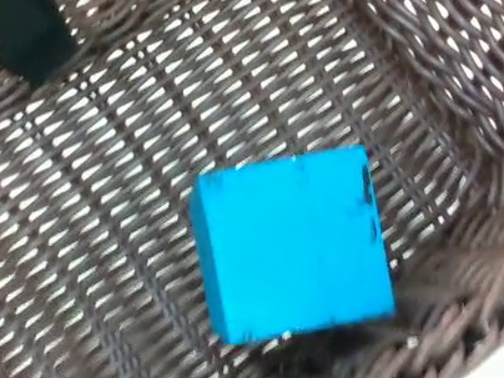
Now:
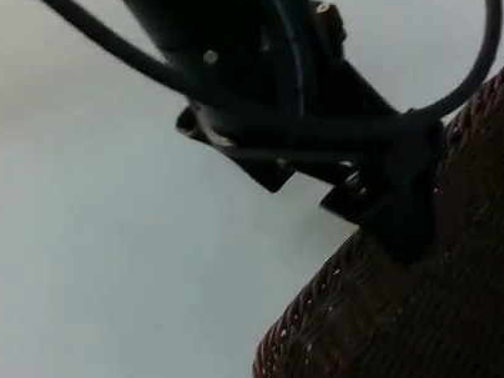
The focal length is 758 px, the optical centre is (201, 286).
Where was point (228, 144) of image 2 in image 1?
out of view
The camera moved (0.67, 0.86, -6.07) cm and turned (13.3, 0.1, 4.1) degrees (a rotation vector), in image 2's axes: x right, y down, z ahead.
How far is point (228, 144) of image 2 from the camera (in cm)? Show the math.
Same point in image 1: out of view, so can't triangulate
Depth ≈ 33.1 cm
